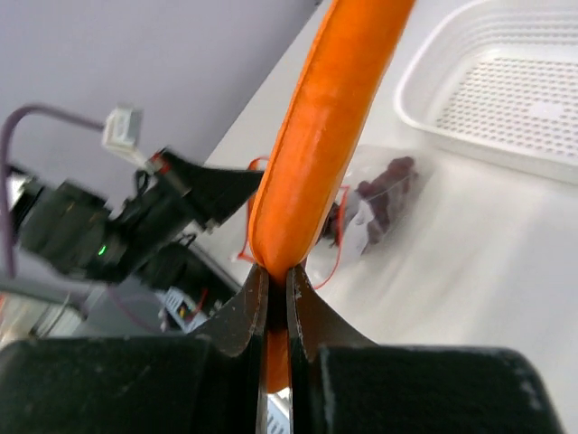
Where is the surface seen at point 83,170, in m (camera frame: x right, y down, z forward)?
(-0.446, -0.108, 0.762)

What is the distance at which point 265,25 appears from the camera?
0.890 meters

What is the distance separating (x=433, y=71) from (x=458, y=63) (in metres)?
0.055

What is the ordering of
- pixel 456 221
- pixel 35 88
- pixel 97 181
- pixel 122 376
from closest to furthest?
1. pixel 122 376
2. pixel 456 221
3. pixel 35 88
4. pixel 97 181

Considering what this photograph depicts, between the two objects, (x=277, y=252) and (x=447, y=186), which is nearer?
(x=277, y=252)

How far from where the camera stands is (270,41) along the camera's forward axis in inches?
36.19

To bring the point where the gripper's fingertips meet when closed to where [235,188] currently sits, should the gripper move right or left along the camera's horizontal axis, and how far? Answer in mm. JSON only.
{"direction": "left", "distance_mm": 54}

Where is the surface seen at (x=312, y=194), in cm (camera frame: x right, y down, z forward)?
(0.8, -0.9, 12.1)

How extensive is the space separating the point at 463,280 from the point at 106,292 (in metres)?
0.771

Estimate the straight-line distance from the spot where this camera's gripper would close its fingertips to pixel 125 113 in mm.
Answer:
279

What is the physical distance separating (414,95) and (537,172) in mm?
206

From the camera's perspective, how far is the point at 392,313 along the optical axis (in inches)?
18.79

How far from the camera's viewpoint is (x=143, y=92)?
2.543ft

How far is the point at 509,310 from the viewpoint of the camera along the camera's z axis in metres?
0.409

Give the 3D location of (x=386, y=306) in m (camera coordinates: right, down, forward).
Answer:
(0.134, 0.118, 0.486)

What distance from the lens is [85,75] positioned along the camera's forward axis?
69.3 centimetres

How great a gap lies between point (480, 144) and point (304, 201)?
387 mm

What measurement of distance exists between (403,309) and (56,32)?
2.485 feet

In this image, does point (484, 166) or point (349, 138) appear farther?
point (484, 166)

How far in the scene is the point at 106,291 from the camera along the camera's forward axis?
0.839 m

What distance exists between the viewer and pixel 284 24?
926mm

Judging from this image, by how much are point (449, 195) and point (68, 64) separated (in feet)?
2.366

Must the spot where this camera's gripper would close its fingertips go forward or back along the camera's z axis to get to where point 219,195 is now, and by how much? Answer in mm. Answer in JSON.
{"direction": "forward", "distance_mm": 226}

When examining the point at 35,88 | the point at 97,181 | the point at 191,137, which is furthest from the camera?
the point at 191,137

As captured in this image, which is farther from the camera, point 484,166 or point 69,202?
point 484,166

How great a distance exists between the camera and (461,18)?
0.533 metres

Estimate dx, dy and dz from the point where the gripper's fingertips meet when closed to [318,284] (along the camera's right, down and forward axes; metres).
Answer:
(0.049, 0.079, 0.400)
